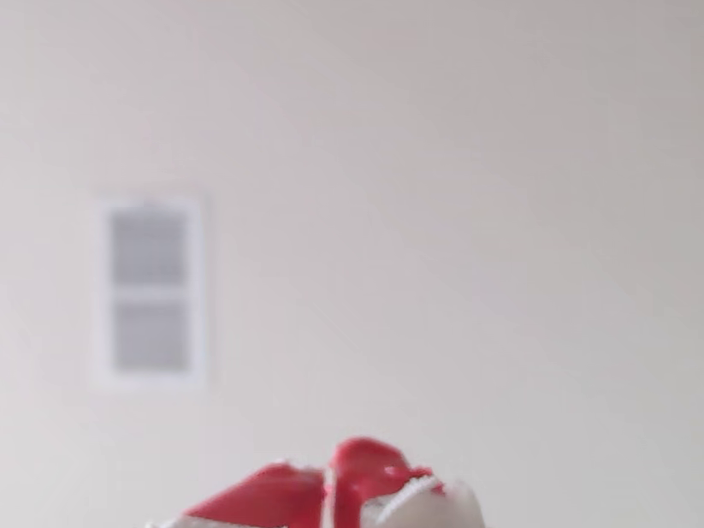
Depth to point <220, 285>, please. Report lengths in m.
Somewhere near 1.757 m.
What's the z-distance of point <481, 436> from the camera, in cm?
I'd say 179.9 cm.
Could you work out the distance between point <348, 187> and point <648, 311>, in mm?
That's roughly 567 mm.
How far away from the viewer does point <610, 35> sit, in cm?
Roughly 170.0 cm.
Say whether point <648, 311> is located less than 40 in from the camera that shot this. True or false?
False
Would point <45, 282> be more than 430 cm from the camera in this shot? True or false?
False
